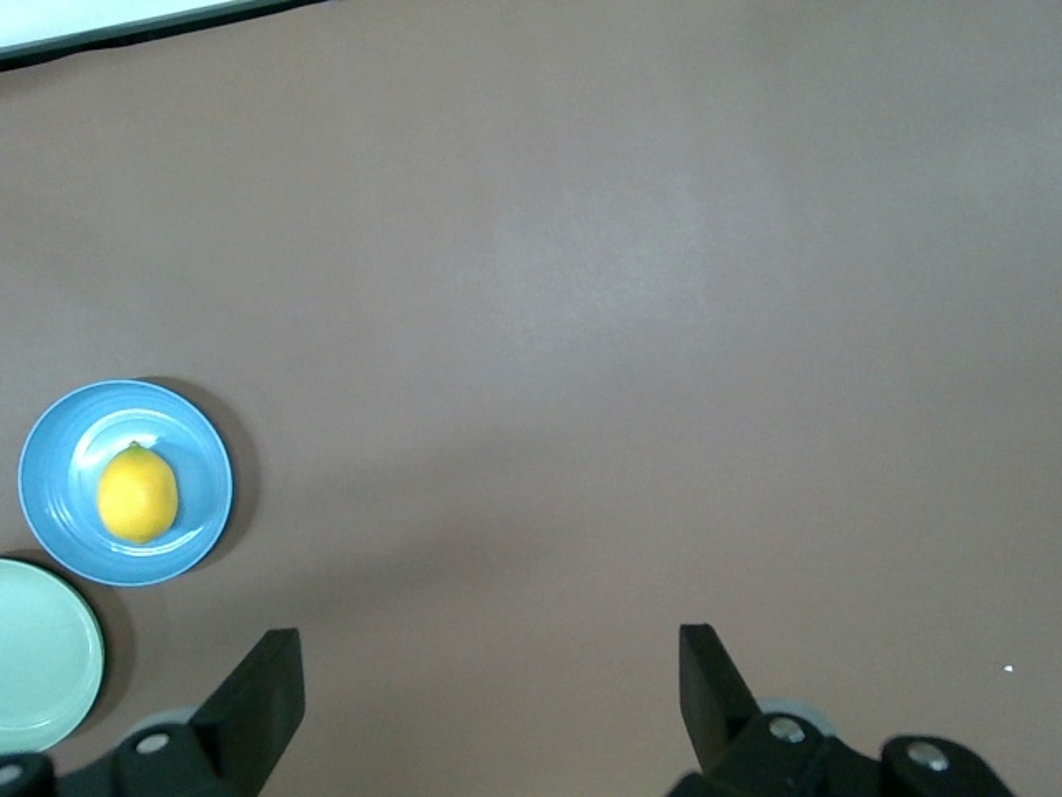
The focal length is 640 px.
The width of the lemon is 6.8cm.
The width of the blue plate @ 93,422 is 19.4cm.
